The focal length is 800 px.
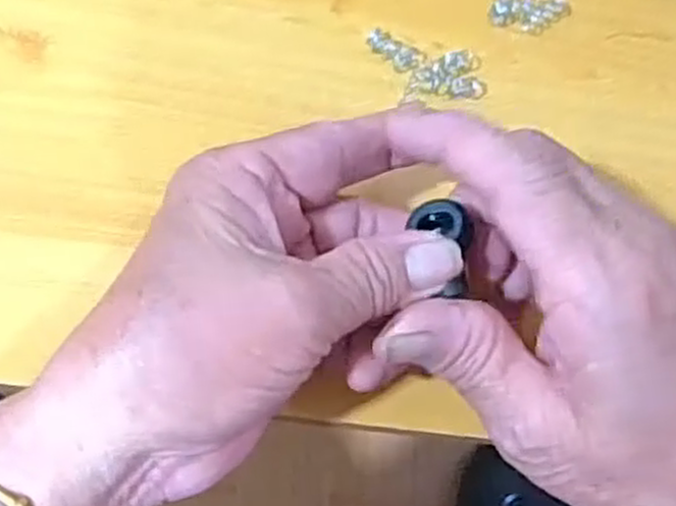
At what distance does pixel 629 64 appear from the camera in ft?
1.031

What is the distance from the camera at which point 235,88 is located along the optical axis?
272 millimetres

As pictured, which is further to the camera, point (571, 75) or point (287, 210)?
point (571, 75)

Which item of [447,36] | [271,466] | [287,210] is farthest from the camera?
[271,466]

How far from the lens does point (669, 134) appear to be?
308mm

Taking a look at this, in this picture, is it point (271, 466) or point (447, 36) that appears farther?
point (271, 466)

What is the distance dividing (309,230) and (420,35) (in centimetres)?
9.9

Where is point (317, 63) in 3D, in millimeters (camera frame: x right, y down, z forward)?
(-9, -61, 282)

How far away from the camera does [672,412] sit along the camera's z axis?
0.195m

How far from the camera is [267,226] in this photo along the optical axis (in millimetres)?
202

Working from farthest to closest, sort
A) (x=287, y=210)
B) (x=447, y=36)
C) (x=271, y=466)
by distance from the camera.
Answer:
(x=271, y=466) → (x=447, y=36) → (x=287, y=210)

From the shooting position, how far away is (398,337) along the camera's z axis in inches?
7.91

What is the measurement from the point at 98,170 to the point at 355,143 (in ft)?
0.272

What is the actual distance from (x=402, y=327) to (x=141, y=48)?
0.436 feet

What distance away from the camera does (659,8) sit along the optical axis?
323 millimetres

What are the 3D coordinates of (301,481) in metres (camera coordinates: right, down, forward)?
(-0.035, 0.211, 0.718)

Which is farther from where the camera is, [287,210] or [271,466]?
[271,466]

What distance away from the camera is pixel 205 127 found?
0.265m

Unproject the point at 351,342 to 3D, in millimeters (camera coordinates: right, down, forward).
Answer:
(3, 24, 207)

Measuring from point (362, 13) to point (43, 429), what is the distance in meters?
0.183

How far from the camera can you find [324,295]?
0.186 meters

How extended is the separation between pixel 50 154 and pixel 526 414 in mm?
161

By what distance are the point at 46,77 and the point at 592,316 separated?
17.8 cm
